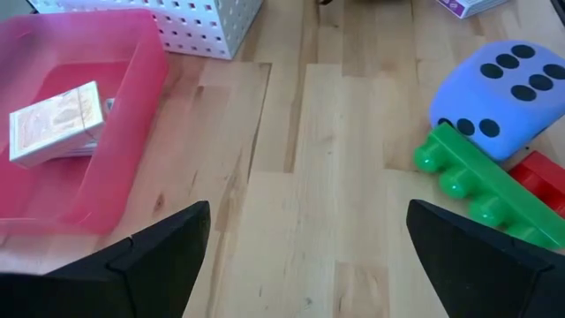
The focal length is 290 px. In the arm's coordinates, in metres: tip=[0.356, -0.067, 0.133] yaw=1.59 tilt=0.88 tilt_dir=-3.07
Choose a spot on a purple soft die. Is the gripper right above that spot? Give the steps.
Purple soft die: at (499, 100)
Where the gripper would land: (309, 273)
Offset right in the image ≈ 0.150 m
Offset up in the image ≈ 0.111 m
Image right, in the arm's axes = (cos(yaw), sin(yaw)) = (cos(1.59), sin(1.59)) = (-0.019, 1.000)
Image up, in the arm's axes = (-sin(yaw), cos(yaw)) = (-1.000, -0.019)
Move = offset right × image right + offset up × image up = 0.150 × (-0.019, 1.000) + 0.111 × (-1.000, -0.019) = (-0.114, 0.148) m
New position = tip + move = (0.356, -0.067) + (-0.114, 0.148) = (0.242, 0.081) m
Distance to move = √((-0.114)² + 0.148²) = 0.187 m
Lined up (within 0.02 m)? 0.187 ≥ 0.02, so no
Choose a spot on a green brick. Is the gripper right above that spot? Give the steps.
Green brick: at (505, 208)
Where the gripper would land: (309, 273)
Offset right in the image ≈ 0.159 m
Offset up in the image ≈ 0.043 m
Image right, in the arm's axes = (cos(yaw), sin(yaw)) = (cos(1.59), sin(1.59)) = (-0.019, 1.000)
Image up, in the arm's axes = (-sin(yaw), cos(yaw)) = (-1.000, -0.019)
Move = offset right × image right + offset up × image up = 0.159 × (-0.019, 1.000) + 0.043 × (-1.000, -0.019) = (-0.046, 0.158) m
New position = tip + move = (0.356, -0.067) + (-0.046, 0.158) = (0.310, 0.091) m
Distance to move = √((-0.046)² + 0.158²) = 0.165 m
Lined up (within 0.02 m)? 0.165 ≥ 0.02, so no
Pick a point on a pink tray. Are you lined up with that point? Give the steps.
Pink tray: at (65, 49)
Where the gripper would land: (309, 273)
Offset right in the image ≈ -0.311 m
Offset up in the image ≈ 0.277 m
Image right, in the arm's axes = (cos(yaw), sin(yaw)) = (cos(1.59), sin(1.59)) = (-0.019, 1.000)
Image up, in the arm's axes = (-sin(yaw), cos(yaw)) = (-1.000, -0.019)
Move = offset right × image right + offset up × image up = -0.311 × (-0.019, 1.000) + 0.277 × (-1.000, -0.019) = (-0.271, -0.316) m
New position = tip + move = (0.356, -0.067) + (-0.271, -0.316) = (0.085, -0.383) m
Distance to move = √((-0.271)² + (-0.316)²) = 0.416 m
Lined up (within 0.02 m)? 0.416 ≥ 0.02, so no
